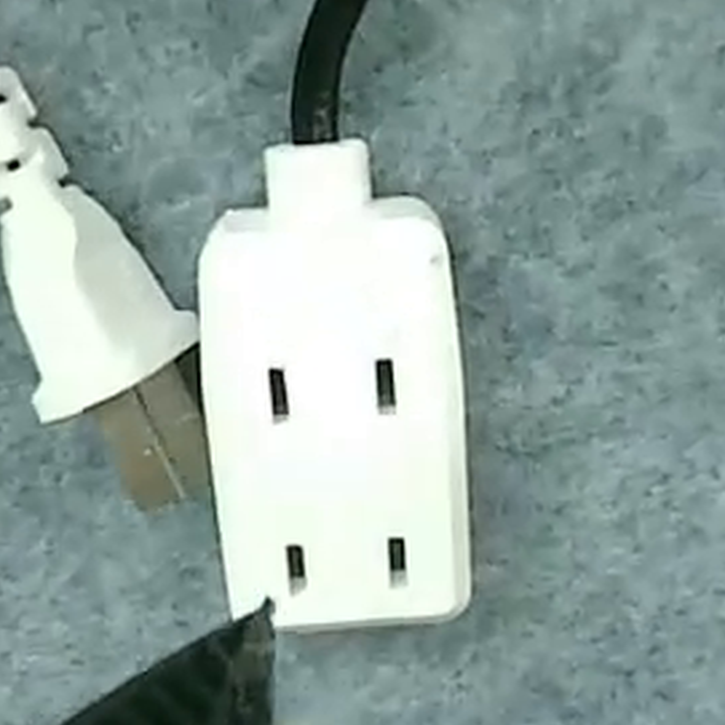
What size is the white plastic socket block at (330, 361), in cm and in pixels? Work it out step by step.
True span ≈ 5.5 cm
Edge pixels: (313, 148), (353, 625)
Span in the image = sqrt((353 - 313)^2 + (625 - 148)^2) = 479 px
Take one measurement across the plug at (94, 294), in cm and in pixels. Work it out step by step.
True span ≈ 4.5 cm
Edge pixels: (46, 129), (156, 506)
Span in the image = sqrt((156 - 46)^2 + (506 - 129)^2) = 393 px
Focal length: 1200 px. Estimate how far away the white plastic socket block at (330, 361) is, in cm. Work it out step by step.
Depth = focal length * true span / span in the image = 1200 * 5.5 / 479 = 13.8 cm
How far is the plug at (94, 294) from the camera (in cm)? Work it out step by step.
Depth = focal length * true span / span in the image = 1200 * 4.5 / 393 = 13.7 cm
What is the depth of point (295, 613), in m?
0.144
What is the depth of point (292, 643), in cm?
17.1
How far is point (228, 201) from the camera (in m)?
0.146
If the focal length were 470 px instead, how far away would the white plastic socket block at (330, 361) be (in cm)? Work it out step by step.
Depth = focal length * true span / span in the image = 470 * 5.5 / 479 = 5.4 cm
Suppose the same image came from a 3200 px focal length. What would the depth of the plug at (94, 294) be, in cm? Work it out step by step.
Depth = focal length * true span / span in the image = 3200 * 4.5 / 393 = 36.6 cm
